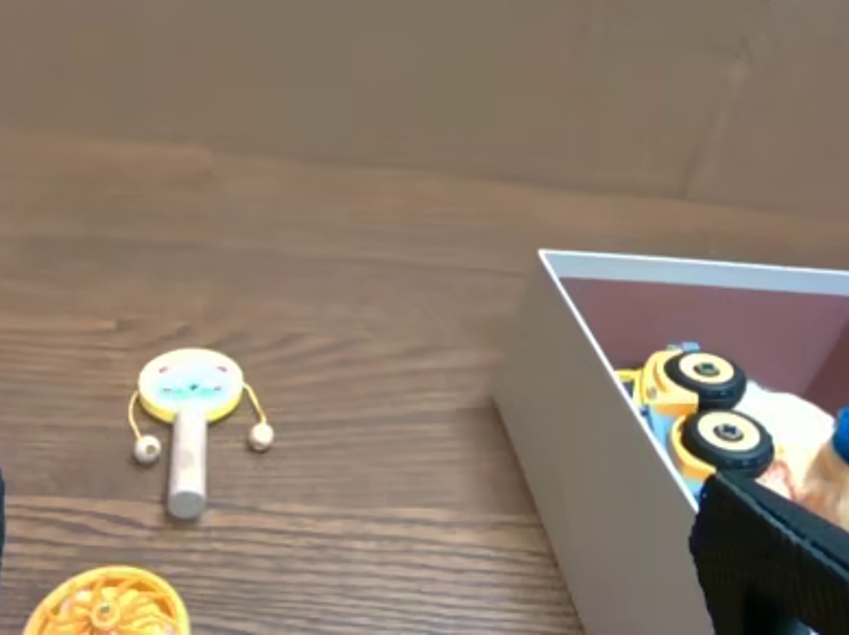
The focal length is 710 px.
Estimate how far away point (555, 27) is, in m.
0.57
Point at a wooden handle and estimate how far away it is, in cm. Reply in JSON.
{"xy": [188, 426], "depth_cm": 31.2}
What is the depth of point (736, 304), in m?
0.37
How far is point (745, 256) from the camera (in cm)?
57.3
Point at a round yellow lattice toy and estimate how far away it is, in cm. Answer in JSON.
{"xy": [116, 601], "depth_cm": 22.8}
